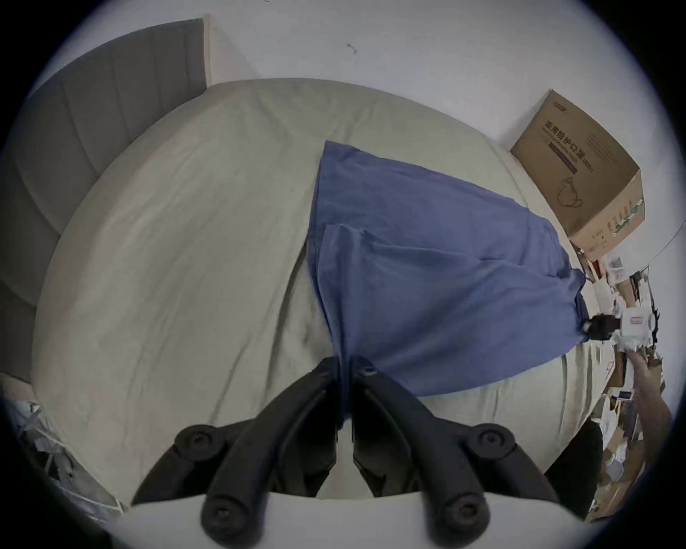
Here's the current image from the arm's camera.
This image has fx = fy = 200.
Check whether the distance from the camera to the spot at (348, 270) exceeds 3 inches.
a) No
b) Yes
b) Yes

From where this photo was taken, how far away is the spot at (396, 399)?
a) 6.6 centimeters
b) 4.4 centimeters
a) 6.6 centimeters

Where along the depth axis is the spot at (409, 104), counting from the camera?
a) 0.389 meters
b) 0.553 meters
b) 0.553 meters

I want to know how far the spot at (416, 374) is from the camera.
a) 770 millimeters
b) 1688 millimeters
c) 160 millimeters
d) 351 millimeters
c) 160 millimeters

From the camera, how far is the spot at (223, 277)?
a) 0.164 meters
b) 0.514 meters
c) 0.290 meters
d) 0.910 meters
a) 0.164 meters

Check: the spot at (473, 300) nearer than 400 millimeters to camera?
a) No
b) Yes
b) Yes

